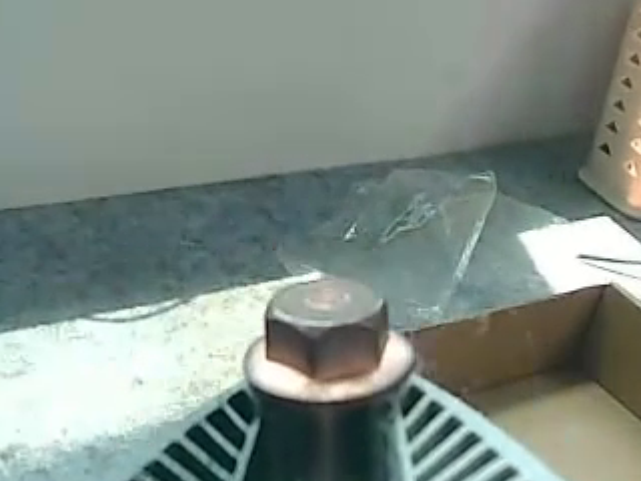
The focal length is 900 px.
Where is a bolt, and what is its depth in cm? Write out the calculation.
Pixel: (325, 325)
Endpoints: (265, 330), (387, 330)
Apparent size = 387 - 265 = 122 px
Actual size ≈ 1.5 cm
Depth = focal length · actual size / apparent size = 900 · 1.5 / 122 = 11.1 cm
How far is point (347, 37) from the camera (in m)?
0.538
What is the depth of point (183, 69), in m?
0.496
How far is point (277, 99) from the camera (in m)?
0.537
